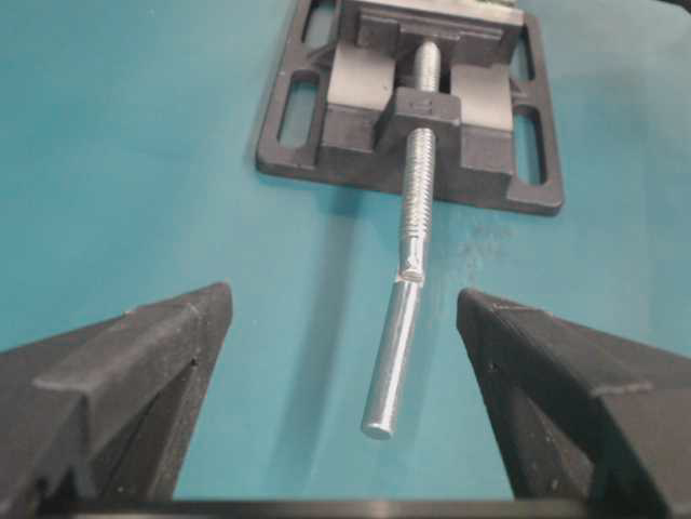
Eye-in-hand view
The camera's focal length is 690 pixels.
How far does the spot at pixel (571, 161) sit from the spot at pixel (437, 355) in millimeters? 161 mm.
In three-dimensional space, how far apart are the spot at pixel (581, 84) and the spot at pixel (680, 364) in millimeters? 378 mm.
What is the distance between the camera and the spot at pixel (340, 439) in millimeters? 277 mm.
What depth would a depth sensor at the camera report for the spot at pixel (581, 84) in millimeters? 443 mm.
